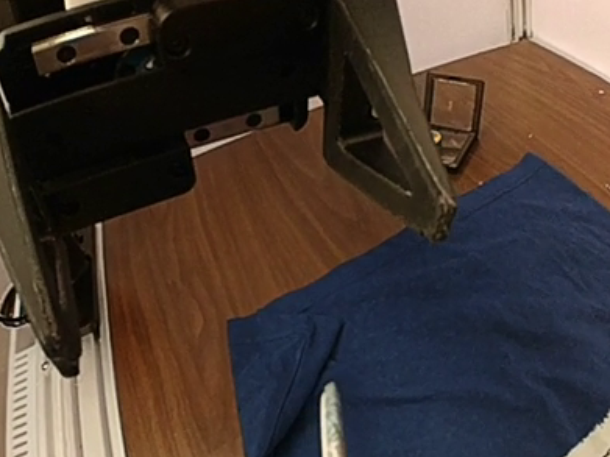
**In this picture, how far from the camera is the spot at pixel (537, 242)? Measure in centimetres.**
45.4 centimetres.

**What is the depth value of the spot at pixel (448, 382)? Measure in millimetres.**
373 millimetres.

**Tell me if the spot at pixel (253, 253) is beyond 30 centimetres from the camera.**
Yes.

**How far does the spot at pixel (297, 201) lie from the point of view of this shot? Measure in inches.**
23.0 inches.

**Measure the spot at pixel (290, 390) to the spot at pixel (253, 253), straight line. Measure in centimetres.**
18.5 centimetres.

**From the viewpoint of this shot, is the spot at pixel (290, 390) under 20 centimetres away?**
No.

